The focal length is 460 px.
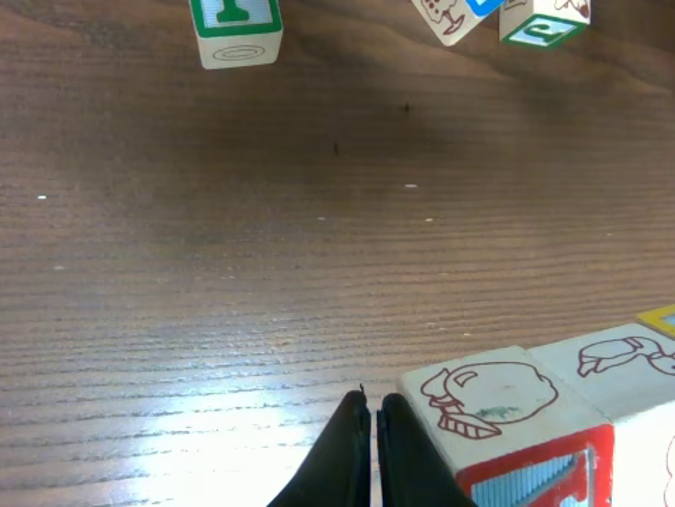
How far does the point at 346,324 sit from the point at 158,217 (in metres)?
0.089

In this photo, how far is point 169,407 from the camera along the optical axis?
0.620 ft

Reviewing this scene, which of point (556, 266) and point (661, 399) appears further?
point (556, 266)

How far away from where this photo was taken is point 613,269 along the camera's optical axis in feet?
0.769

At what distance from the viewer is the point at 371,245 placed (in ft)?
0.672

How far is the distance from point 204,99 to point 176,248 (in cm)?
6.1

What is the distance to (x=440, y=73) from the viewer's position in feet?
0.684

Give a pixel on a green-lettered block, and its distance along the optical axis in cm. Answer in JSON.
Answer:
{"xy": [236, 27], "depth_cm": 16.1}

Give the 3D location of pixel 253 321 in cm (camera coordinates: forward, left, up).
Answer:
(19.5, 3.5, -2.9)

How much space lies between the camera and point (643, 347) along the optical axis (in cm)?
9.0

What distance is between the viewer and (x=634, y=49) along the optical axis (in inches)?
9.16

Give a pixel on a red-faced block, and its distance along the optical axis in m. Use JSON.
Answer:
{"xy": [501, 413], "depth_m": 0.078}

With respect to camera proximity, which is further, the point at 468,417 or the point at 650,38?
the point at 650,38

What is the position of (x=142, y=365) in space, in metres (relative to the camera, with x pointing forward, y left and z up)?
(0.186, 0.076, -0.044)

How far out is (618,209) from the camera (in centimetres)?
23.3

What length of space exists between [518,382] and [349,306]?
122mm

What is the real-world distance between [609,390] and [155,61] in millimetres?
188

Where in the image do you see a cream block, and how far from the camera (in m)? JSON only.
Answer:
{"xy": [634, 365], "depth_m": 0.084}

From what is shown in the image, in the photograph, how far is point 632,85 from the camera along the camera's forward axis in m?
0.233

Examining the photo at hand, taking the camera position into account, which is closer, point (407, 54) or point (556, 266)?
point (407, 54)
